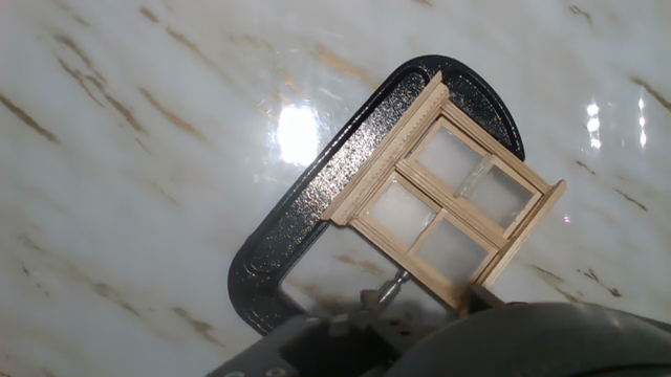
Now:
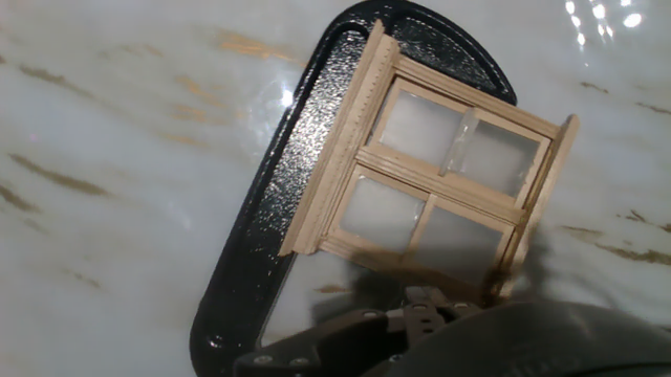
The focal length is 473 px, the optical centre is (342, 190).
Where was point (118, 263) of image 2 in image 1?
[194, 192]
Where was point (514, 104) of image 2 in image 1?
[522, 160]
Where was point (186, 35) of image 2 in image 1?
[296, 40]
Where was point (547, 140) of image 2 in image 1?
[539, 194]
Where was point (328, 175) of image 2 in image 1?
[372, 171]
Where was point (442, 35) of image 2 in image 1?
[482, 95]
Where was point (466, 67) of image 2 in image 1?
[493, 124]
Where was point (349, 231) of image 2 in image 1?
[374, 218]
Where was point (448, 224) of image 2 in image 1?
[448, 235]
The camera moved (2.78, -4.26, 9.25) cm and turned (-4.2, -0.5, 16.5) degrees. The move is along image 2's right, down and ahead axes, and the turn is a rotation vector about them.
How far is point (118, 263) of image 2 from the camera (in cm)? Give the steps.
Same point in image 1: (194, 192)
Lens distortion: small
With the camera's turn undone = (194, 192) rotated by (4.2, 0.5, -16.5) degrees = (200, 199)
Shift in x = 200 − 118 = 82 px
Pixels from centre = 200 − 342 = -142 px
Depth = (focal length × move right − pixels from centre × move ahead) ÷ shift = (473 × 2.78 − (-142) × 9.25) ÷ 82 = (1314.94 − (-1313.5)) ÷ 82 = 2628.44 ÷ 82 = 32.1 cm
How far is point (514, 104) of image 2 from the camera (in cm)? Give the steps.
Same point in image 1: (522, 160)
Lens distortion: small
With the camera's turn undone = (522, 160) rotated by (4.2, 0.5, -16.5) degrees = (508, 74)
Shift in y = 74 − 104 = -30 px
Pixels from centre = 74 − 190 = -116 px
Depth = (focal length × move down − pixels from centre × move ahead) ÷ shift = (473 × (-4.26) − (-116) × 9.25) ÷ (-30) = (-2014.98 − (-1073)) ÷ (-30) = -941.98 ÷ (-30) = 31.4 cm
